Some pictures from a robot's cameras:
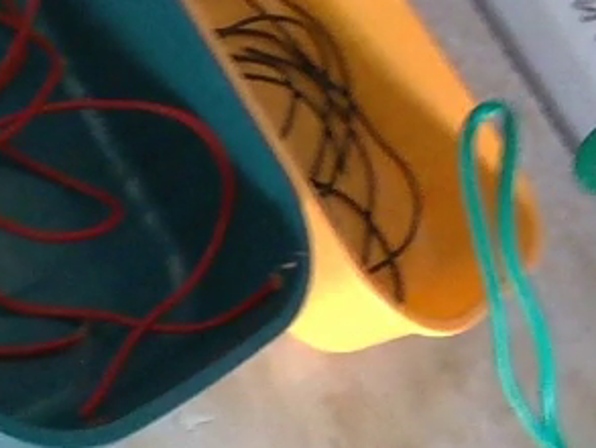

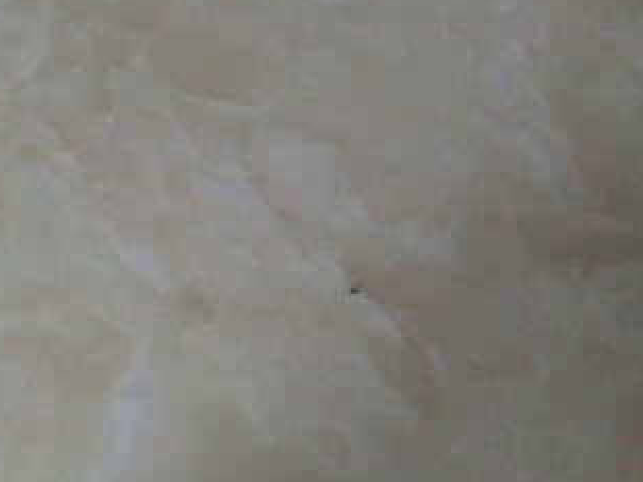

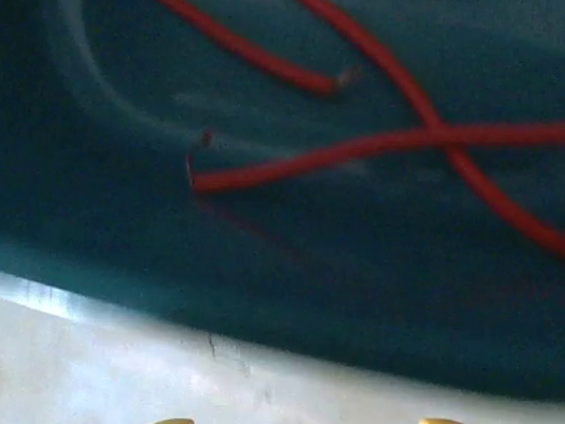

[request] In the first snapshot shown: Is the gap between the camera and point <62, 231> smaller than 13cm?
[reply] No.
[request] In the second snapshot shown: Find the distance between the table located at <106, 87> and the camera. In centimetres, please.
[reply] Approximately 24.9cm.
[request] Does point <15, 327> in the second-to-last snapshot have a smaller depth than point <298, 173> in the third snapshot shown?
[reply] No.
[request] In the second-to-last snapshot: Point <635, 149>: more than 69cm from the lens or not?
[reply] No.
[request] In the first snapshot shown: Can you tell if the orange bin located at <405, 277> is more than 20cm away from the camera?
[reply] Yes.
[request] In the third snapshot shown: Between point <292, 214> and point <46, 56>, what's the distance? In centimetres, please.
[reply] Approximately 7.2cm.
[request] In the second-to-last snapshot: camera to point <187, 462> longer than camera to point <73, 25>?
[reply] No.
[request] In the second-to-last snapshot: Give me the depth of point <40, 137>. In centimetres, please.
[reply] Approximately 23.8cm.
